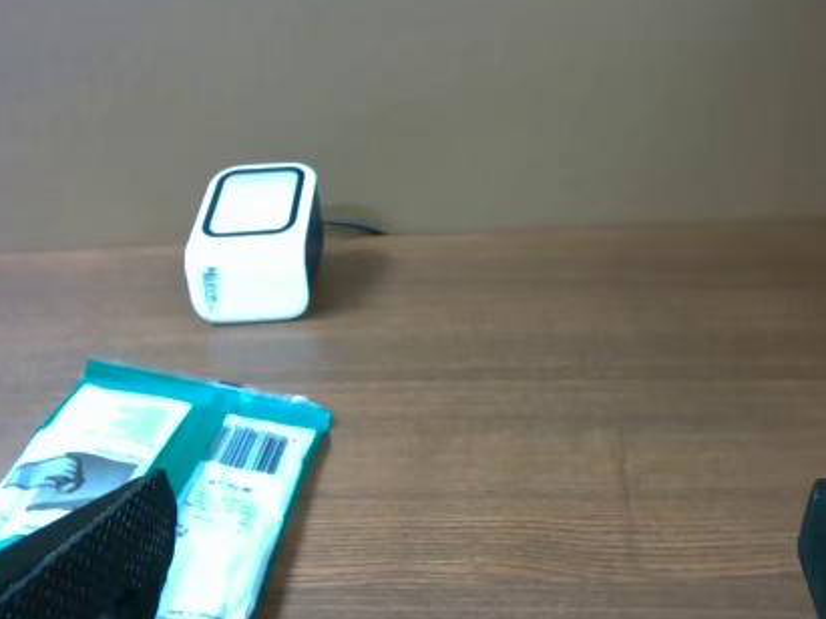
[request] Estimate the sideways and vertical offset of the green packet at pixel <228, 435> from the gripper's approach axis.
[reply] 13.9 centimetres left; 15.1 centimetres down
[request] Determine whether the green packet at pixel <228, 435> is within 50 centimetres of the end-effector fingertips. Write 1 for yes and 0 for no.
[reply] 1
